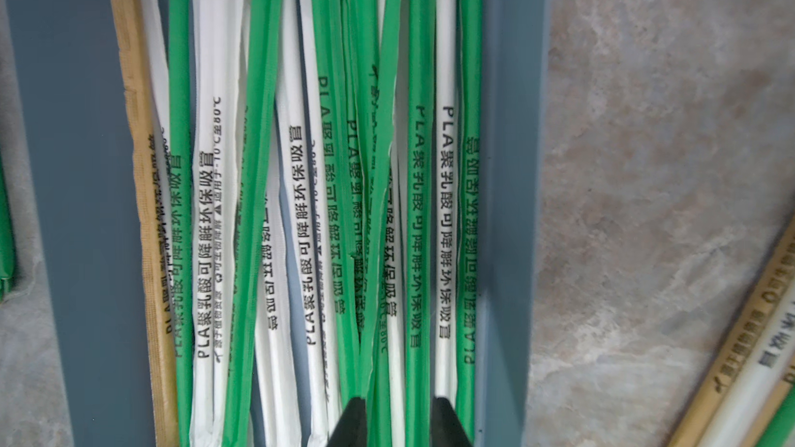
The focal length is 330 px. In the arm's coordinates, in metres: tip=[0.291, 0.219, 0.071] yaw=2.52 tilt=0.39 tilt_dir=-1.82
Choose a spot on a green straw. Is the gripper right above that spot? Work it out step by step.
Green straw: at (791, 408)
Going straight down, the gripper lands at: (429, 346)
Gap right in the picture ≈ 0.143 m
Gap up in the picture ≈ -0.017 m
Picture right, in the arm's axes = (cos(yaw), sin(yaw)) = (cos(2.52), sin(2.52)) = (-0.813, 0.582)
Picture up, in the arm's axes = (-sin(yaw), cos(yaw)) = (-0.582, -0.813)
Move = gap right * picture right + gap up * picture up = 0.143 * (-0.813, 0.582) + (-0.017) * (-0.582, -0.813) = (-0.106, 0.097) m
New position = tip + move = (0.291, 0.219) + (-0.106, 0.097) = (0.185, 0.316) m
Distance to move = sqrt((-0.106)^2 + 0.097^2) = 0.144 m
Lined up (within 0.02 m)? 0.144 >= 0.02, so no
